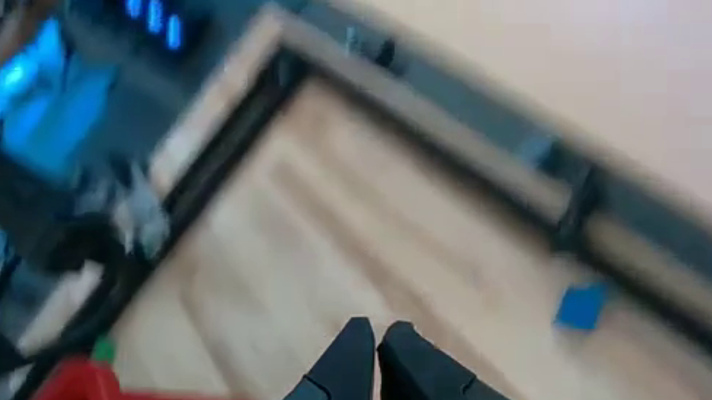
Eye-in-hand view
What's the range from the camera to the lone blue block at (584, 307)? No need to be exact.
35 cm
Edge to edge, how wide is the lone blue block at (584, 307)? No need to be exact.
3 cm
